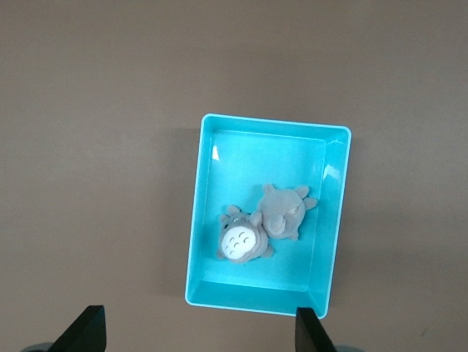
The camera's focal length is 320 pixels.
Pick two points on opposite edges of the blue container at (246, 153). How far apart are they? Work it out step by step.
Actual span ~ 32.6 cm
Opposite edges: (258, 311), (277, 121)
Span in the image = sqrt((277 - 258)**2 + (311 - 121)**2) = 191 px
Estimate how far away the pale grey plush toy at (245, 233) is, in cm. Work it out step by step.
Actual span ~ 8.9 cm
Opposite edges: (243, 262), (248, 213)
Span in the image = sqrt((248 - 243)**2 + (262 - 213)**2) = 49 px
Distance = focal length * actual span / span in the image = 320 * 8.9 / 49 = 58.1 cm
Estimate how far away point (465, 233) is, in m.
0.621
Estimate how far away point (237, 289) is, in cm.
62.8
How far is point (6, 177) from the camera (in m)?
0.647
